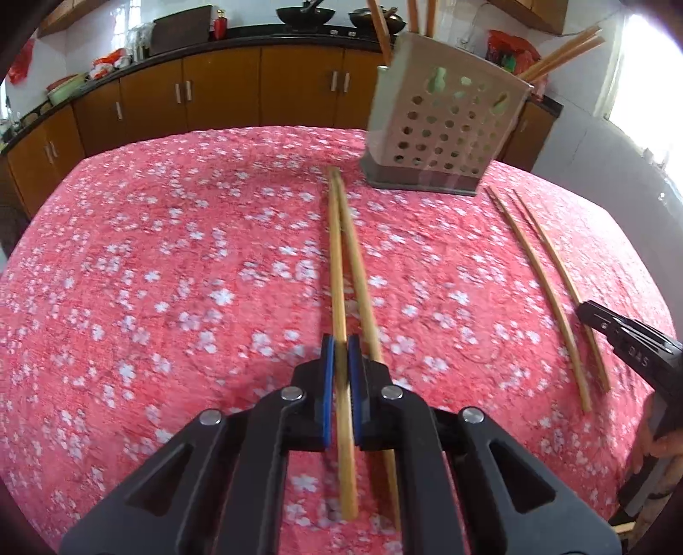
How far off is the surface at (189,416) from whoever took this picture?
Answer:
Around 9.6 cm.
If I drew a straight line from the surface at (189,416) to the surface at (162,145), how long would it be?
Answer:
About 32.4 cm, straight-line.
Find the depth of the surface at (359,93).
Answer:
Estimated at 105.3 cm.
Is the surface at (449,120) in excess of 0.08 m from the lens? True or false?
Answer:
True
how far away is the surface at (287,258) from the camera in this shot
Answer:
16.2 cm or so.
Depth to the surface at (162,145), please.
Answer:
I'd estimate 24.9 cm.
